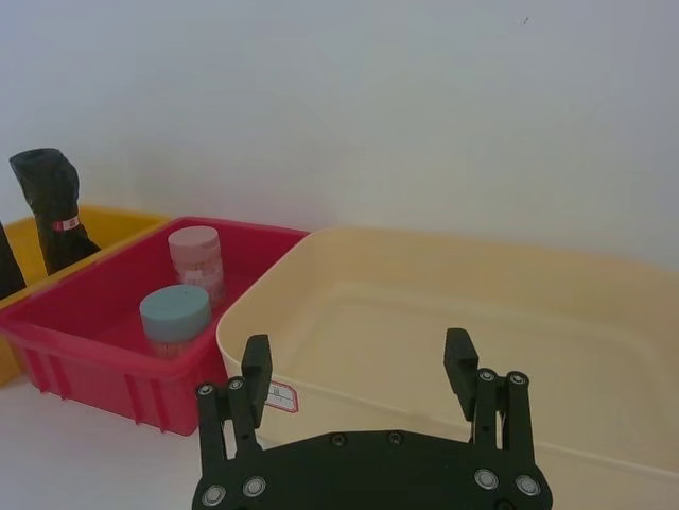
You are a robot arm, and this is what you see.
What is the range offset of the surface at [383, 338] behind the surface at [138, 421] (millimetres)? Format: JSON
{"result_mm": 101}
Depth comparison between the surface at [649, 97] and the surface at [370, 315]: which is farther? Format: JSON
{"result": "surface at [370, 315]"}
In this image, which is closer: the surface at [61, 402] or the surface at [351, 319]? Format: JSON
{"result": "surface at [61, 402]"}
